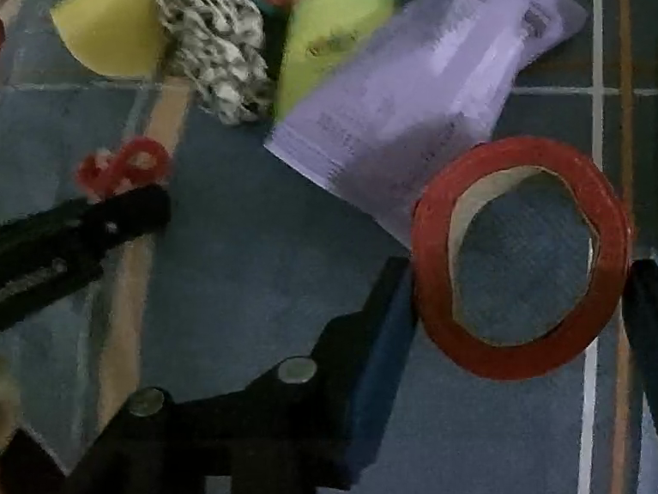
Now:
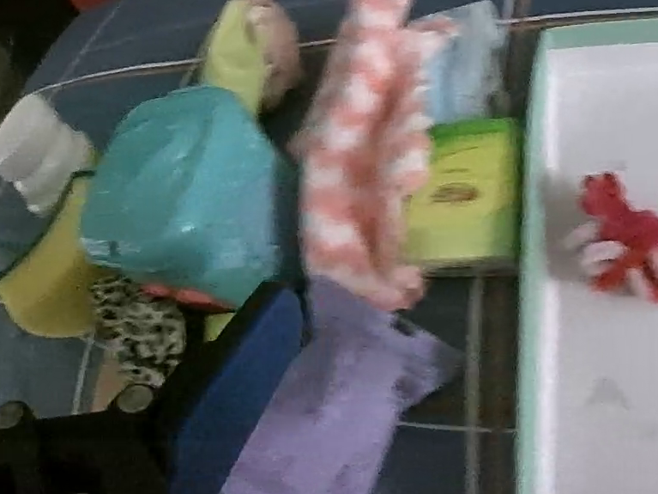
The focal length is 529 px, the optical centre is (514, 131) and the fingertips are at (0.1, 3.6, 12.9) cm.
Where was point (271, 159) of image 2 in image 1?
out of view
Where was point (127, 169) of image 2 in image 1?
out of view
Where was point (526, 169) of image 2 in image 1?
out of view
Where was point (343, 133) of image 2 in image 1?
out of view
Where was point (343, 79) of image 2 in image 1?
out of view
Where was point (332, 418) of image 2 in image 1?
[450, 48]
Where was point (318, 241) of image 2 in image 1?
out of view
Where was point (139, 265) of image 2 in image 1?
out of view
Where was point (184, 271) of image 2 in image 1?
out of view
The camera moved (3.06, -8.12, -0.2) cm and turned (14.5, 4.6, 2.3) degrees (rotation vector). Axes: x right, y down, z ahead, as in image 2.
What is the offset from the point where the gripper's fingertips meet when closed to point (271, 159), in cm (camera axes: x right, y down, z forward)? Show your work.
Same point in image 1: out of view, so can't triangulate
Estimated depth ~ 21.1 cm
Right of the camera ~ -10.5 cm
Down from the camera ~ 1.2 cm
Offset = (right, down, depth) - fingertips = (-10.5, 1.2, 21.1) - (0.1, 3.6, 12.9) = (-10.6, -2.4, 8.2) cm
Would closing now pinch that exact spot? no
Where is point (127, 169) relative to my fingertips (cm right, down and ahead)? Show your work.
Same point in image 1: out of view, so can't triangulate
Estimated depth ~ 17.0 cm
Right of the camera ~ -15.5 cm
Down from the camera ~ 1.5 cm
Offset = (right, down, depth) - fingertips = (-15.5, 1.5, 17.0) - (0.1, 3.6, 12.9) = (-15.6, -2.1, 4.1) cm
Would closing now pinch that exact spot? no
